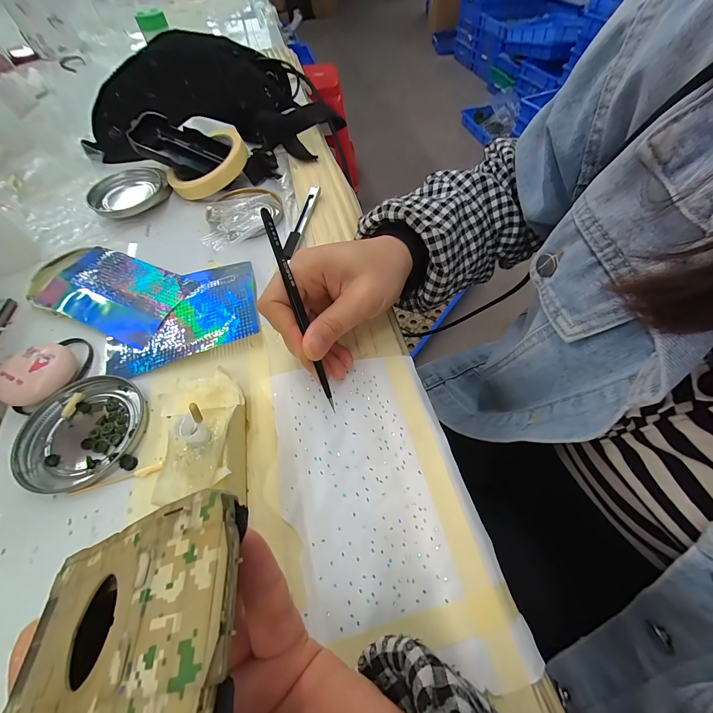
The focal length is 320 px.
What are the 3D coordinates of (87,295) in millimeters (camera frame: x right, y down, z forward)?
(-229, -52, 271)

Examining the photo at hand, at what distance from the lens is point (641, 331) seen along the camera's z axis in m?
0.185

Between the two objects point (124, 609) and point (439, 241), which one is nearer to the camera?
point (124, 609)

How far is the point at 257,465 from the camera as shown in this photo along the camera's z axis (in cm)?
20.2

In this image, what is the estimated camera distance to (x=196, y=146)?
1.233 feet

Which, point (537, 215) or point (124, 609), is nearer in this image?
point (124, 609)

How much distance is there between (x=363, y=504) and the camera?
188 mm

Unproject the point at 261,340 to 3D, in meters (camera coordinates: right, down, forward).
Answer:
(-0.075, -0.013, 0.253)

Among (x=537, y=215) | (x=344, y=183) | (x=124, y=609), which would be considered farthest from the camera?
(x=344, y=183)

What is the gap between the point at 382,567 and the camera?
0.171 metres

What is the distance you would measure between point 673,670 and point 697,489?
0.133m

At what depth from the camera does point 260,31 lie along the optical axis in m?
0.795

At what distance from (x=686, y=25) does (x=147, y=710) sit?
0.318 meters

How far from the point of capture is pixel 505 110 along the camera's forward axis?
2.032 m

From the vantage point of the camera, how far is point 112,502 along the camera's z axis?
19.4cm

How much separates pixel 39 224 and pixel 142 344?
25.3cm

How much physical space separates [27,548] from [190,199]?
0.341 metres

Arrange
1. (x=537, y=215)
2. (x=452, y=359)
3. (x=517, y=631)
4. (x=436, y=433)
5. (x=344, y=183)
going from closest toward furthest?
(x=517, y=631), (x=436, y=433), (x=537, y=215), (x=344, y=183), (x=452, y=359)

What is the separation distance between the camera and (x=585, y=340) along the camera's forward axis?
0.207m

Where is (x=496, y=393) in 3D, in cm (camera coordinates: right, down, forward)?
(14.1, 3.8, 32.0)

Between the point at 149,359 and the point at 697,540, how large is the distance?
0.360 metres

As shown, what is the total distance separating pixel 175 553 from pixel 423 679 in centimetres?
8.3

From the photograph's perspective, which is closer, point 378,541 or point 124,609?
point 124,609
